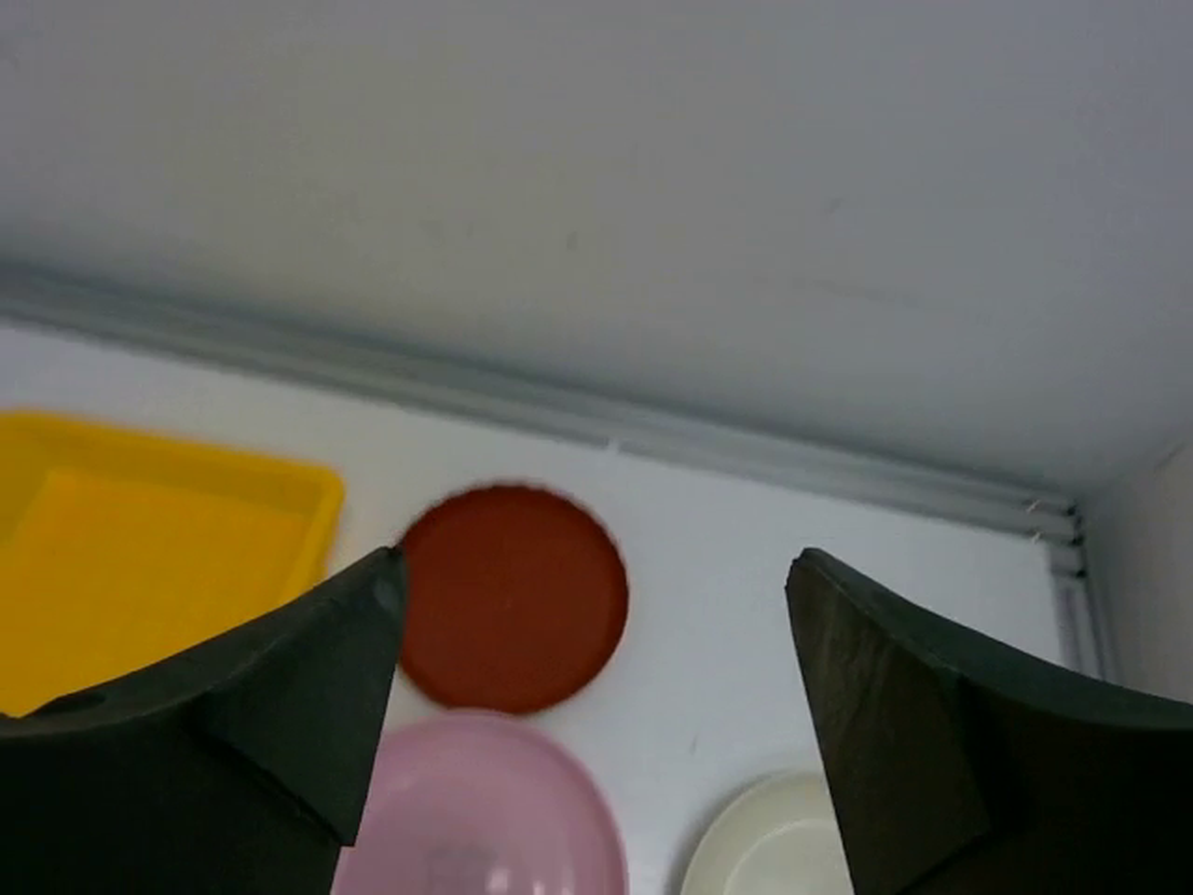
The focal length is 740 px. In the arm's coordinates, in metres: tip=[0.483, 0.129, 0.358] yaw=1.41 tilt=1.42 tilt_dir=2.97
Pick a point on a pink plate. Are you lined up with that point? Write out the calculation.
Pink plate: pixel (481, 810)
Going straight down, the gripper lands at: (552, 805)
Offset right in the picture: about -0.044 m
Offset up in the picture: about -0.003 m
Picture right, in the arm's axes = (cos(yaw), sin(yaw)) = (cos(1.41), sin(1.41)) = (0.160, 0.987)
Picture up, in the arm's axes = (-sin(yaw), cos(yaw)) = (-0.987, 0.160)
Move = offset right * picture right + offset up * picture up = -0.044 * (0.160, 0.987) + (-0.003) * (-0.987, 0.160) = (-0.004, -0.044) m
Target = tip + move = (0.483, 0.129) + (-0.004, -0.044) = (0.479, 0.085) m
Length of the move = sqrt((-0.004)^2 + (-0.044)^2) = 0.044 m
Lined up (within 0.02 m)? 0.044 >= 0.02, so no
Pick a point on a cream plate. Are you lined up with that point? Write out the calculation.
Cream plate: pixel (772, 843)
Going straight down, the gripper lands at: (552, 805)
Offset right in the picture: about 0.139 m
Offset up in the picture: about -0.022 m
Picture right, in the arm's axes = (cos(yaw), sin(yaw)) = (cos(1.41), sin(1.41)) = (0.160, 0.987)
Picture up, in the arm's axes = (-sin(yaw), cos(yaw)) = (-0.987, 0.160)
Move = offset right * picture right + offset up * picture up = 0.139 * (0.160, 0.987) + (-0.022) * (-0.987, 0.160) = (0.044, 0.134) m
Target = tip + move = (0.483, 0.129) + (0.044, 0.134) = (0.527, 0.263) m
Length of the move = sqrt(0.044^2 + 0.134^2) = 0.141 m
Lined up (within 0.02 m)? 0.141 >= 0.02, so no
